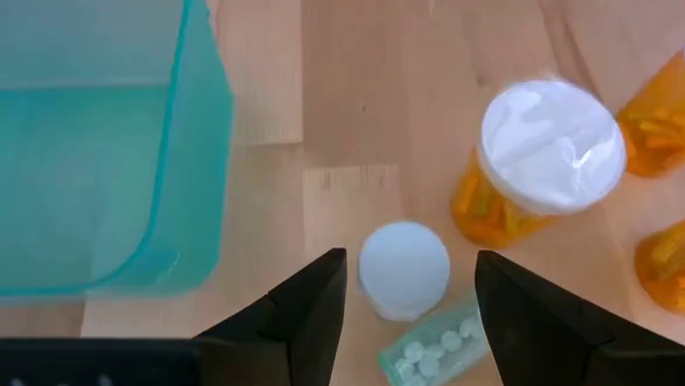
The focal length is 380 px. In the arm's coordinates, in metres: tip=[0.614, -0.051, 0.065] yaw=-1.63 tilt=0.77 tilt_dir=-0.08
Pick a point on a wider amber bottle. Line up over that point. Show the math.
Wider amber bottle: at (532, 165)
Spot straight below the gripper: (413, 269)
Gap right in the image ≈ 0.037 m
Gap up in the image ≈ 0.031 m
Image right, in the arm's axes = (cos(yaw), sin(yaw)) = (cos(-1.63), sin(-1.63)) = (-0.059, -0.998)
Image up, in the arm's axes = (-sin(yaw), cos(yaw)) = (0.998, -0.059)
Move = gap right · image right + gap up · image up = 0.037 · (-0.059, -0.998) + 0.031 · (0.998, -0.059) = (0.029, -0.039) m
Goal = tip + move = (0.614, -0.051) + (0.029, -0.039) = (0.643, -0.090) m
Length of the move = √(0.029² + (-0.039)²) = 0.049 m
Lined up before the move (within 0.02 m)? 0.049 ≥ 0.02, so no
